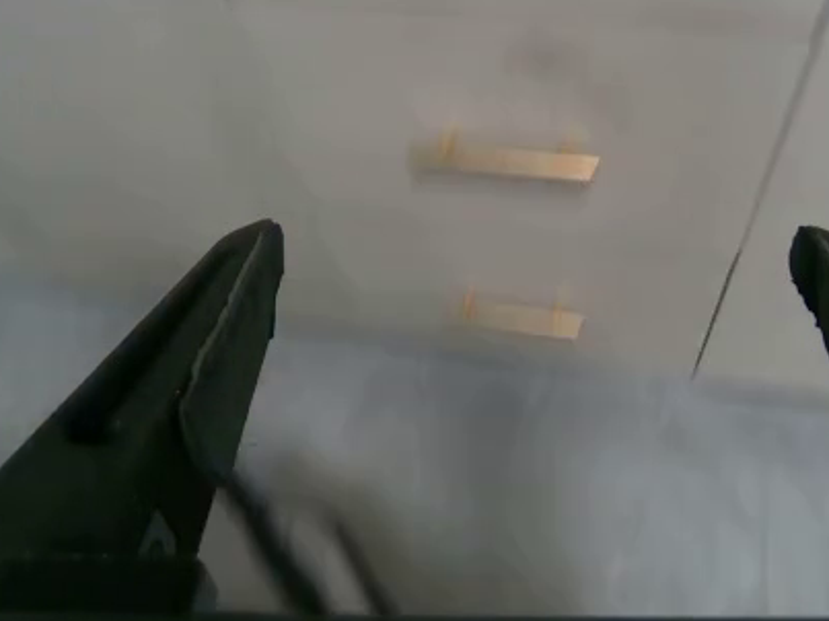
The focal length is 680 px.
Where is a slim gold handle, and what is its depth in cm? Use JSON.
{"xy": [451, 157], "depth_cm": 57.9}
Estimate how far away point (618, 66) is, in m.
0.475
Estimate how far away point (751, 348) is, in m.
0.730
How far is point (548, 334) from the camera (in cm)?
78.6
